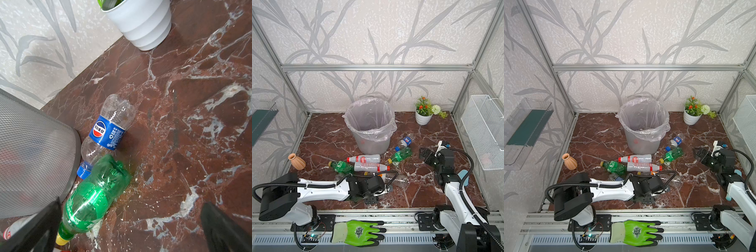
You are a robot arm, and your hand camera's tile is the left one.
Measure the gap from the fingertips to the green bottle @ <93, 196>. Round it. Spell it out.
thirteen centimetres
